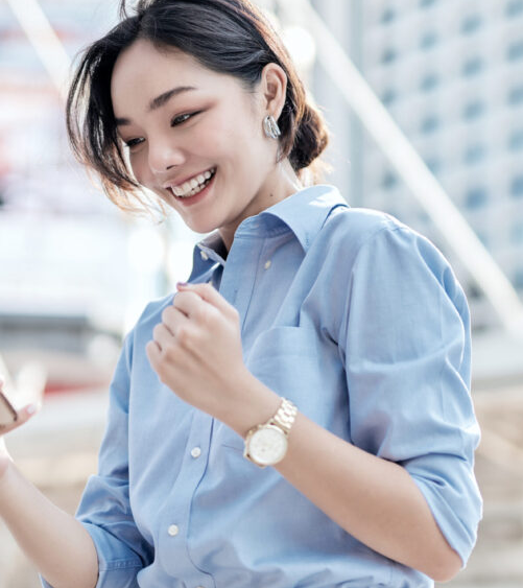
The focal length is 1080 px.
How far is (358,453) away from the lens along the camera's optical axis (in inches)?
27.8

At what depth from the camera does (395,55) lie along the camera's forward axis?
151ft

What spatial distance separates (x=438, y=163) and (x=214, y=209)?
4423cm

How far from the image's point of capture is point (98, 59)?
997mm

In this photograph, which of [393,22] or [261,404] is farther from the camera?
[393,22]

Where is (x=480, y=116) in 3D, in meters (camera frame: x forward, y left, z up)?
(43.22, -8.71, 7.05)

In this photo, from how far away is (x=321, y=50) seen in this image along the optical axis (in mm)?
5949

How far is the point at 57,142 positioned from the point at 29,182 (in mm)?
21621

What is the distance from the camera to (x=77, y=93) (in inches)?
40.7

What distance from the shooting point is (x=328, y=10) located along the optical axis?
4312 cm

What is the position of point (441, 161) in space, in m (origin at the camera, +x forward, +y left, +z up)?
(44.08, -7.28, 5.37)

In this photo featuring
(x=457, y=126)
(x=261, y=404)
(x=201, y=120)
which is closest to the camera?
(x=261, y=404)

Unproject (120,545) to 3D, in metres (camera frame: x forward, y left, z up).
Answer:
(0.93, 0.12, -0.21)

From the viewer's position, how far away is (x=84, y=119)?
3.42ft

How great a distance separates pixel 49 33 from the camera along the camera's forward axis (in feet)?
19.0

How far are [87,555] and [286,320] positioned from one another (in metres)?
0.26

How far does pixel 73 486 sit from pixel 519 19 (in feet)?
134

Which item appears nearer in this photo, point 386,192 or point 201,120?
point 201,120

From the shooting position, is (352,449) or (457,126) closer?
(352,449)

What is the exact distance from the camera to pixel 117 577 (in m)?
0.91

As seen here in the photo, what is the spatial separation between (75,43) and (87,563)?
23031 mm

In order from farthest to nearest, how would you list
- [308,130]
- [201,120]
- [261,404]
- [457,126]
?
[457,126]
[308,130]
[201,120]
[261,404]

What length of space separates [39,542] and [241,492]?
0.62 ft
